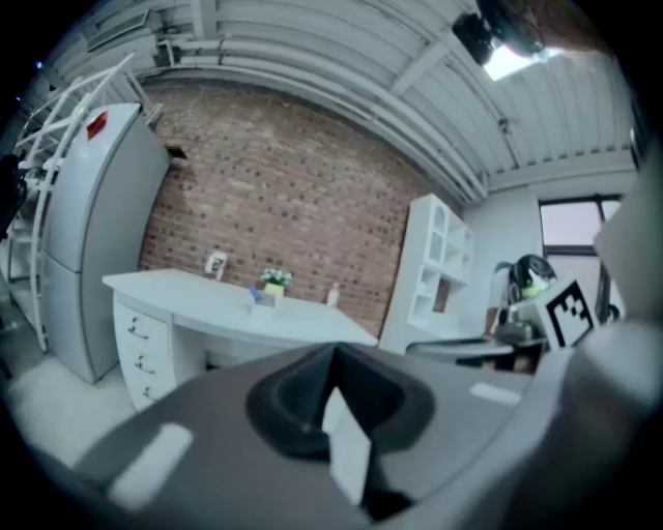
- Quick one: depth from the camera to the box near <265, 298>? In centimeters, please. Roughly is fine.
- about 65 centimeters
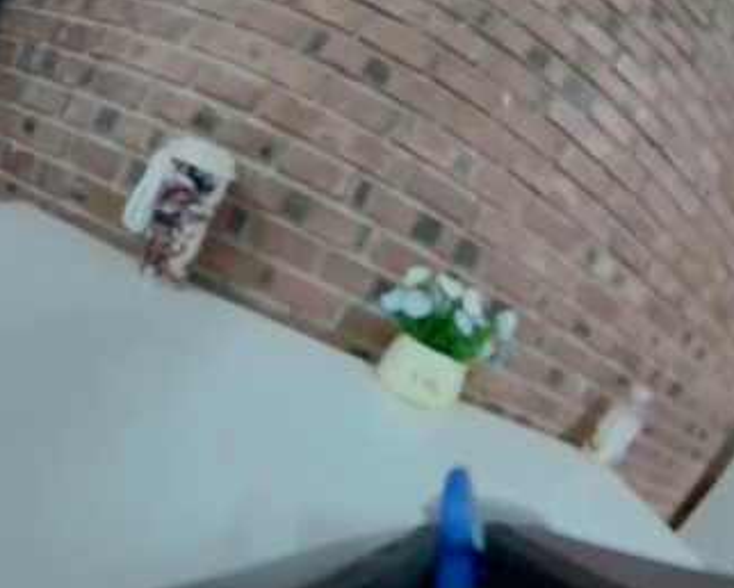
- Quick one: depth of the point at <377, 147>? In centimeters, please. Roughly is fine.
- about 50 centimeters
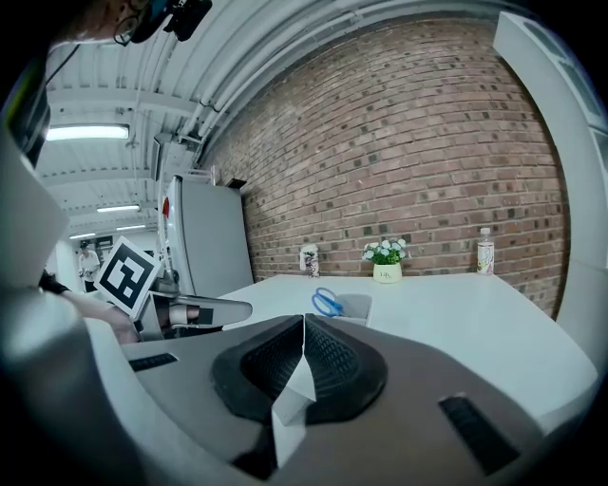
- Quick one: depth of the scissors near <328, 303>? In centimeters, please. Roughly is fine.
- about 30 centimeters
